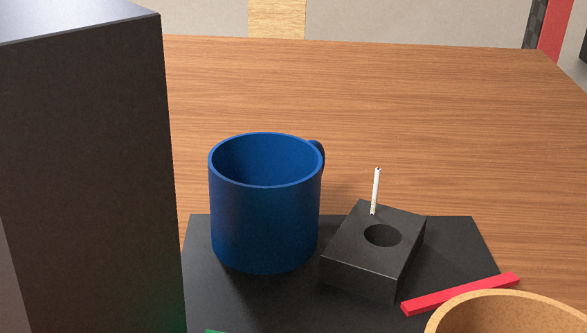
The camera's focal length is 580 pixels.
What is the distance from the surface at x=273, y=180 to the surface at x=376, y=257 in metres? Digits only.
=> 0.121
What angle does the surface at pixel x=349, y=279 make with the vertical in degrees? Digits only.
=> 0
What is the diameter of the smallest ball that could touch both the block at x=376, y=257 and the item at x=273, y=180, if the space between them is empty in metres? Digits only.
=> 0.016
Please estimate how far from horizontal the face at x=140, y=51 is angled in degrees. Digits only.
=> 90
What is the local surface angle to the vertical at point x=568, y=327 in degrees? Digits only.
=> 0
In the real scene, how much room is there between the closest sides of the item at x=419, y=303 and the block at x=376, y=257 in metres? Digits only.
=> 0.005
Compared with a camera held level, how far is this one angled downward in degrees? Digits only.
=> 30
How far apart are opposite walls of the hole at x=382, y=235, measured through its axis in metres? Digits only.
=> 0.030
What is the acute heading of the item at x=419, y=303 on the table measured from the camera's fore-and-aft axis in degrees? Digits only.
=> 67
